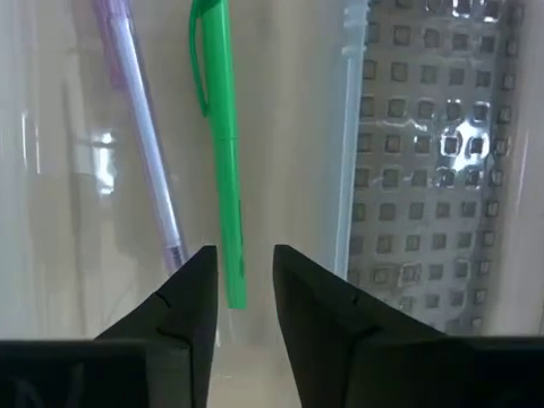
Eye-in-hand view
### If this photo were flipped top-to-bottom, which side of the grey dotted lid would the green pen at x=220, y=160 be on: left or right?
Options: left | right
left

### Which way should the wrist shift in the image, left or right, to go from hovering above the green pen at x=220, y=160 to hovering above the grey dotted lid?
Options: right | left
right

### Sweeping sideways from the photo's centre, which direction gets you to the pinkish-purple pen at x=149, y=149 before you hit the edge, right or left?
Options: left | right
left

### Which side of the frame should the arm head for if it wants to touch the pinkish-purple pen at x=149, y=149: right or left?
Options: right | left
left

